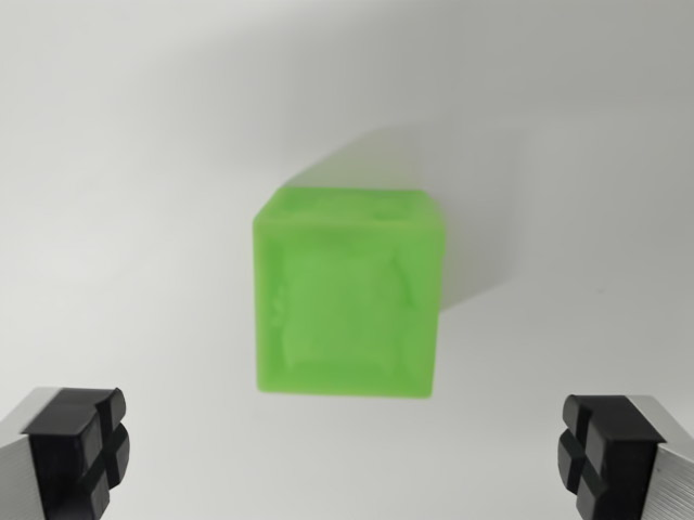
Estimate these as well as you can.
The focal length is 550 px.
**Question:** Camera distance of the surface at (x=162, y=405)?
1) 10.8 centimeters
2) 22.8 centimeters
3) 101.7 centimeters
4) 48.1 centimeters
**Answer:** 2

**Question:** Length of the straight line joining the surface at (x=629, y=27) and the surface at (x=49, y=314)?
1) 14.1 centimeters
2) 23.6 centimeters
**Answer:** 2

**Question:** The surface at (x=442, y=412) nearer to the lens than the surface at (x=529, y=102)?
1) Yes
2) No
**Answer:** 2

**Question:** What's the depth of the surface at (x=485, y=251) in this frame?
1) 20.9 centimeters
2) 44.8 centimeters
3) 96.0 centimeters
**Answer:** 1

